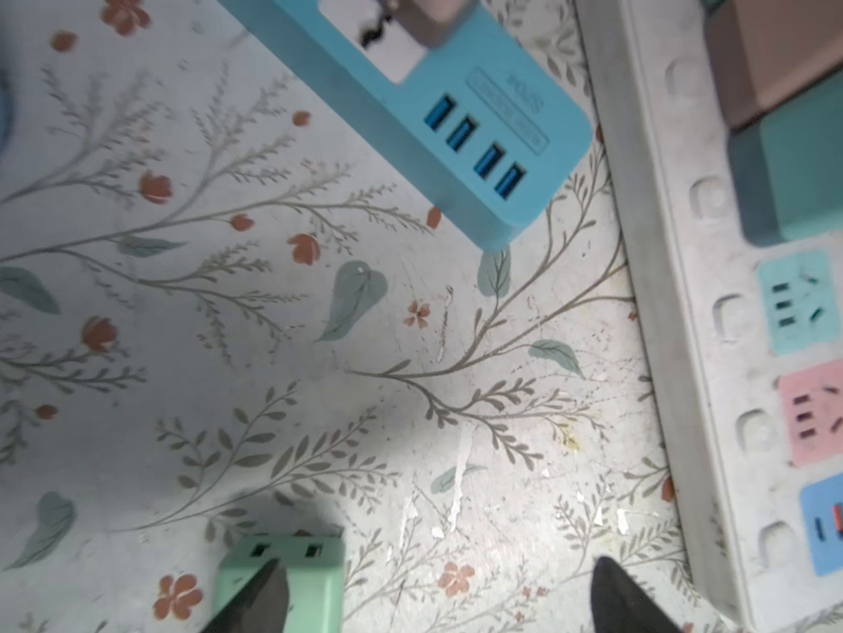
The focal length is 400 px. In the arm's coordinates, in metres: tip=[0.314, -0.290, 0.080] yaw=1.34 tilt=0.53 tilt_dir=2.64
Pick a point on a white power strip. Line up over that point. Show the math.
White power strip: at (750, 318)
Spot straight below the gripper: (407, 498)
Gap right in the picture ≈ 0.127 m
Gap up in the picture ≈ 0.066 m
Picture right, in the arm's axes = (cos(yaw), sin(yaw)) = (cos(1.34), sin(1.34)) = (0.229, 0.973)
Picture up, in the arm's axes = (-sin(yaw), cos(yaw)) = (-0.973, 0.229)
Move = gap right · picture right + gap up · picture up = 0.127 · (0.229, 0.973) + 0.066 · (-0.973, 0.229) = (-0.035, 0.139) m
New position = tip + move = (0.314, -0.290) + (-0.035, 0.139) = (0.279, -0.151) m
Length of the move = √((-0.035)² + 0.139²) = 0.143 m
Lined up already (within 0.02 m)? 0.143 ≥ 0.02, so no
